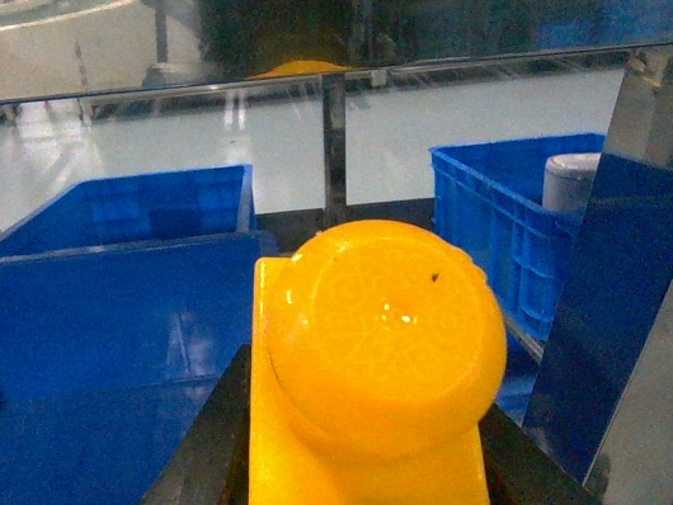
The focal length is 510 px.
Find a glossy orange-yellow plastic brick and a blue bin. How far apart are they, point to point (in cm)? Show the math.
Glossy orange-yellow plastic brick: pixel (381, 347), depth ~ 6.1 cm
Blue bin: pixel (197, 201), depth ~ 97.5 cm
Offset across the image ~ 21.3 cm
Depth offset = 97.5 - 6.1 = 91.4 cm
Straight-line distance = sqrt(offset across the image**2 + depth offset**2) = sqrt(21.3**2 + 91.4**2) = 93.8 cm
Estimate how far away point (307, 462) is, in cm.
6.7
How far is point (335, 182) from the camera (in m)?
0.951
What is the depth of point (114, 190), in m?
0.959
